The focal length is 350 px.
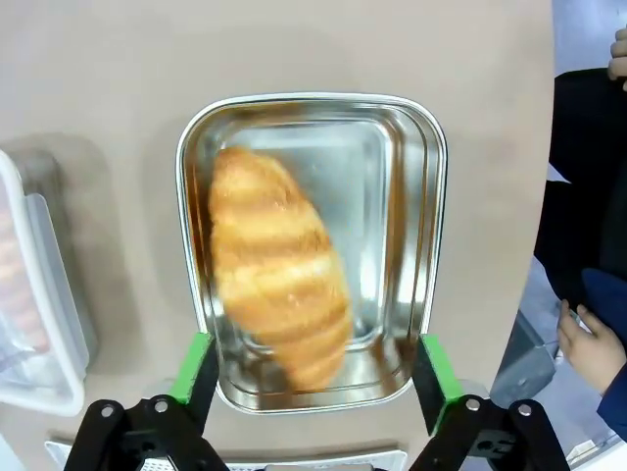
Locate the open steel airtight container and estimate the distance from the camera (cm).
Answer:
(431, 196), 17.4 cm

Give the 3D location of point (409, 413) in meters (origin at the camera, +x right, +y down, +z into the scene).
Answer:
(0.089, 0.161, 0.299)

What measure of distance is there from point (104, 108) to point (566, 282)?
589 mm

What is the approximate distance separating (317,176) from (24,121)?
21.2 cm

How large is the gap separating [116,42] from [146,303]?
17.8 centimetres

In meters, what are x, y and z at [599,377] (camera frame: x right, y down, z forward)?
(0.381, 0.181, 0.338)

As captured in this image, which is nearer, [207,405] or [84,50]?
[207,405]

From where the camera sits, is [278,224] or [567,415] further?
[567,415]

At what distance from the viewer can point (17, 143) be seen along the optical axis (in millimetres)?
181

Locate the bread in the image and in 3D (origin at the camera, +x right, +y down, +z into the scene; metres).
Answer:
(279, 280), at (-0.016, 0.017, 0.160)

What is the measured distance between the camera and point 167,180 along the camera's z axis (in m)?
0.205

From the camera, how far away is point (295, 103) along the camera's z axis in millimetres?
151

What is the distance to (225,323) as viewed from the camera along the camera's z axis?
208mm

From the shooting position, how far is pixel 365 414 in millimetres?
292

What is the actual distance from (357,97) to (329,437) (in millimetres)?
290

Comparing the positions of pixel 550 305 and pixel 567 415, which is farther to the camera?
pixel 567 415

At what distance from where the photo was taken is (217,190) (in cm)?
16.4

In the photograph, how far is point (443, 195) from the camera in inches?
6.56

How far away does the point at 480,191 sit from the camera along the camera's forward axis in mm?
227
